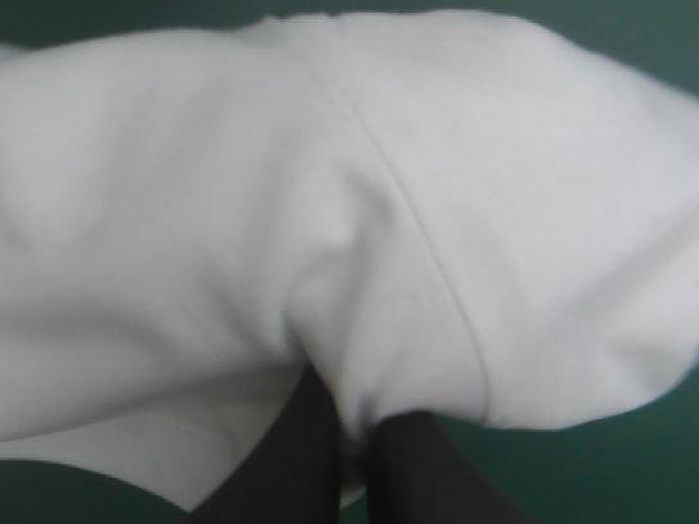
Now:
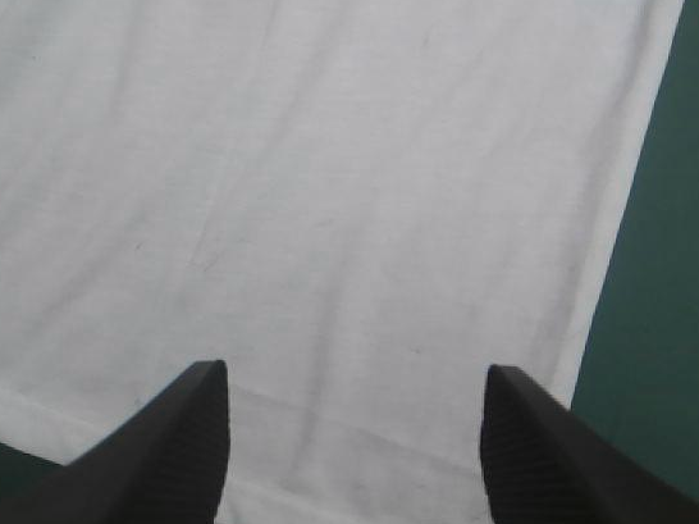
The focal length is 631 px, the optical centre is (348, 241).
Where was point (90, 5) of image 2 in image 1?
out of view
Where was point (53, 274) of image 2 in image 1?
out of view
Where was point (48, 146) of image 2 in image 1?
out of view
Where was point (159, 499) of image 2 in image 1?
on the gripper
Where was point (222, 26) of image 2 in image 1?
out of view
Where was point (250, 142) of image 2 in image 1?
out of view
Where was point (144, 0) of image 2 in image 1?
out of view
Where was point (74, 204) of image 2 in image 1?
out of view
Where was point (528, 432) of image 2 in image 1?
on the gripper
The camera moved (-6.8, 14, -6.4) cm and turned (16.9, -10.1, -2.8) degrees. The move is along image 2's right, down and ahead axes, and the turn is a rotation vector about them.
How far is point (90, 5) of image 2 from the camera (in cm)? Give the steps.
Same point in image 1: out of view, so can't triangulate
Estimated depth: about 26.6 cm
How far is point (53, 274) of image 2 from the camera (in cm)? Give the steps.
Same point in image 1: out of view, so can't triangulate
Estimated depth: about 27.6 cm
